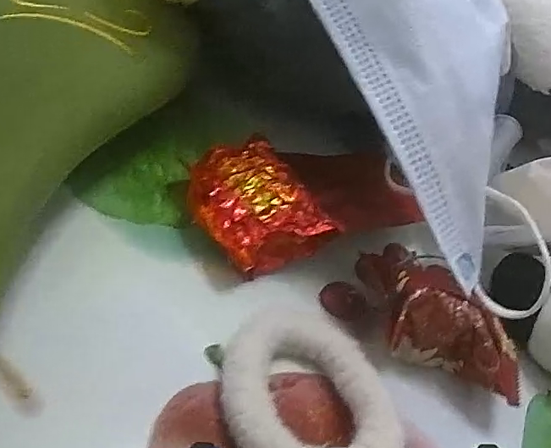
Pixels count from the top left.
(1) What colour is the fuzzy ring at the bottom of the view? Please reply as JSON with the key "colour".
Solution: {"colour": "white"}
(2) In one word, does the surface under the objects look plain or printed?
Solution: Printed
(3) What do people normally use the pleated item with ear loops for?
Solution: It is worn over the nose and mouth to help block germs and dust.
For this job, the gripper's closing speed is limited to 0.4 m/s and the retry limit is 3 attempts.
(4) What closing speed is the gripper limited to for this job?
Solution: 0.4 m/s
(5) What distance is the blue face mask at <399, 33> from the camera at, in centimetres? A rough figure will do. Use a full sentence.
Solution: The blue face mask at <399, 33> lies at roughly 20 centimetres from the camera.
